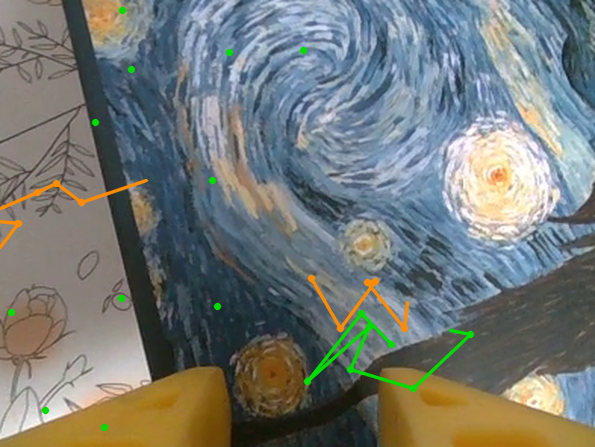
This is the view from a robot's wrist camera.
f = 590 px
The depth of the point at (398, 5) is 4.4 inches.
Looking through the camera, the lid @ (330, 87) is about 4.2 inches away.
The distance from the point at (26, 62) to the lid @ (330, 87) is 4.3 inches.
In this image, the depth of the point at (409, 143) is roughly 4.3 inches.
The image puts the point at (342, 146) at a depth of 4.2 inches.
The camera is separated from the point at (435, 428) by 2.8 inches.
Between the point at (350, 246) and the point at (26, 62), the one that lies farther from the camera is the point at (26, 62).
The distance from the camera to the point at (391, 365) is 4.1 inches.
